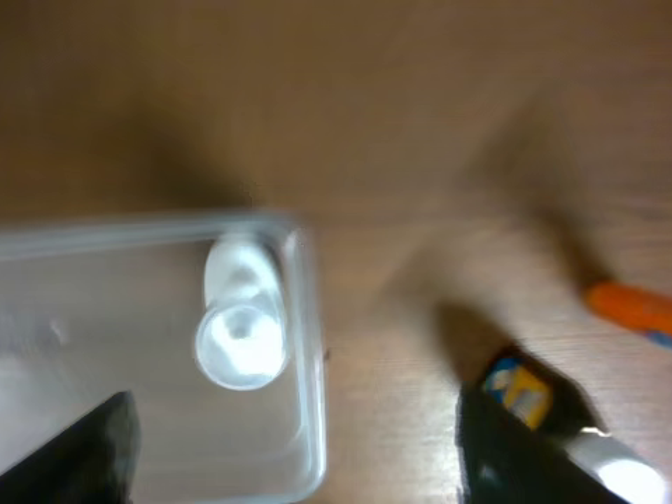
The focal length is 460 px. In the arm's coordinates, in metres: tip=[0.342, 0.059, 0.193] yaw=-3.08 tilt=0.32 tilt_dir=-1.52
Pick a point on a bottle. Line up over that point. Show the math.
Bottle: pixel (242, 315)
Spot straight below the gripper: (279, 325)
Error right in the picture ≈ -0.013 m
Error up in the picture ≈ 0.006 m
Picture right, in the arm's axes = (cos(yaw), sin(yaw)) = (cos(-3.08), sin(-3.08)) = (-0.998, -0.062)
Picture up, in the arm's axes = (-sin(yaw), cos(yaw)) = (0.062, -0.998)
Move = error right * picture right + error up * picture up = -0.013 * (-0.998, -0.062) + 0.006 * (0.062, -0.998) = (0.013, -0.005) m
Goal = tip + move = (0.342, 0.059) + (0.013, -0.005) = (0.355, 0.054) m
Distance to move = sqrt(0.013^2 + (-0.005)^2) = 0.014 m
Already lined up (within 0.02 m)? 0.014 < 0.02, so yes
